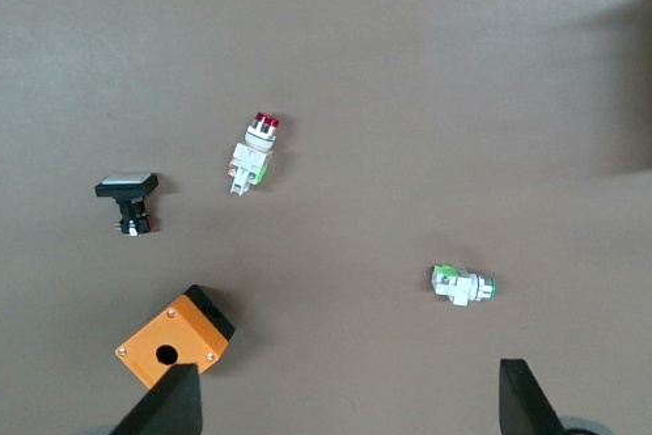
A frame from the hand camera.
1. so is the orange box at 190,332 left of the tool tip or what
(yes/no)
yes
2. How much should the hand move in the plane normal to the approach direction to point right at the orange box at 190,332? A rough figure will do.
left: 0.18 metres / down: 0.11 metres
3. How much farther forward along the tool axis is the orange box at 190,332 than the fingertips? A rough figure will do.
0.32 metres
